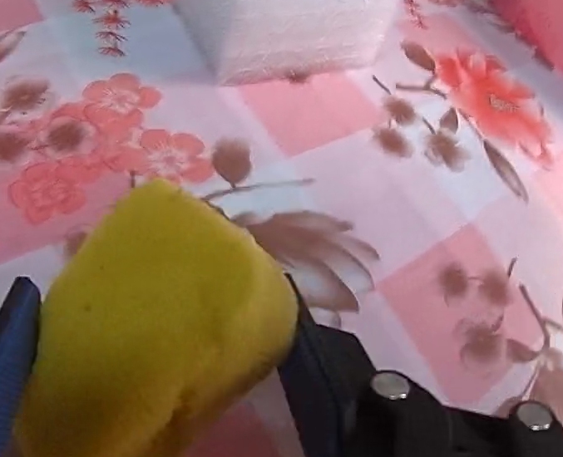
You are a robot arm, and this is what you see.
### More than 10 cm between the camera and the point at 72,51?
Yes.

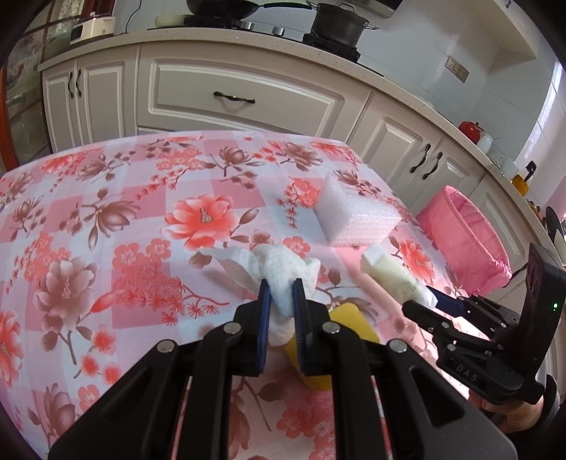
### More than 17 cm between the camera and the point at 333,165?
Yes.

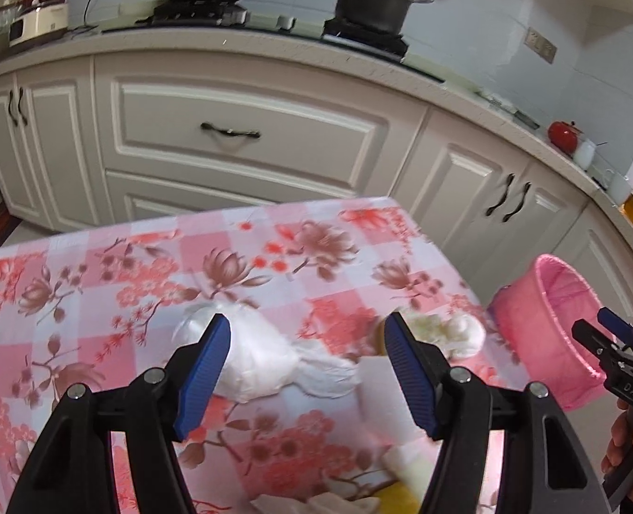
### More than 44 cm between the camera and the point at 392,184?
Yes.

